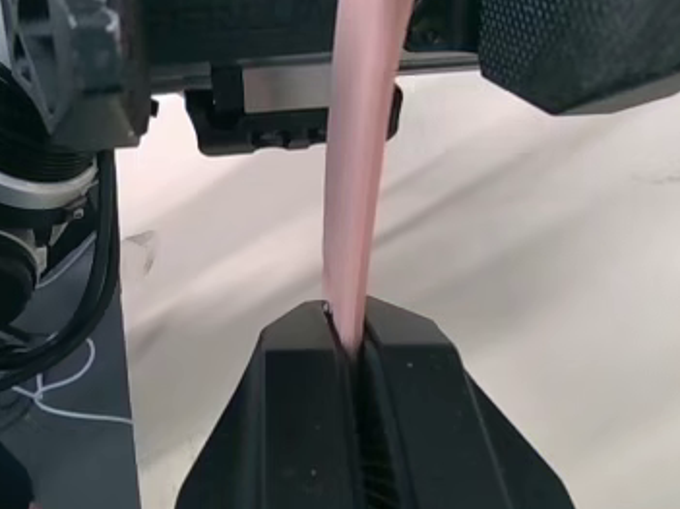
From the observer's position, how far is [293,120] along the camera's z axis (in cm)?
13.6

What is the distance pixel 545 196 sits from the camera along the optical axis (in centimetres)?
29.5

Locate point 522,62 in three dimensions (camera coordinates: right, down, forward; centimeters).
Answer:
(2.3, -2.5, 10.1)

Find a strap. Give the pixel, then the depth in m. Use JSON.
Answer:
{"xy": [374, 74], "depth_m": 0.063}

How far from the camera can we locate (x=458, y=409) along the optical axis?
0.228ft

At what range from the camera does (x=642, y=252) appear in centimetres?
25.9

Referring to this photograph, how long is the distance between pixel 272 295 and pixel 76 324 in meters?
0.082

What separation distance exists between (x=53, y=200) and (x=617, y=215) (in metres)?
0.201

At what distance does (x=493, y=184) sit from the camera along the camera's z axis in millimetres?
311

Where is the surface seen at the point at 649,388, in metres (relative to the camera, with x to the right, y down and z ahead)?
(0.087, 0.038, 0.226)

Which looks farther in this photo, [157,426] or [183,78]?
[157,426]

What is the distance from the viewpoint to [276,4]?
0.120 m

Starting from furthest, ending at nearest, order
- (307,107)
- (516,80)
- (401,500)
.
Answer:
(307,107)
(516,80)
(401,500)

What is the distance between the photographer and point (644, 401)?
224mm

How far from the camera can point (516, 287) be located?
27.2 centimetres

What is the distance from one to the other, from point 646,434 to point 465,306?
0.076 meters

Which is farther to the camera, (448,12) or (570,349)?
(570,349)
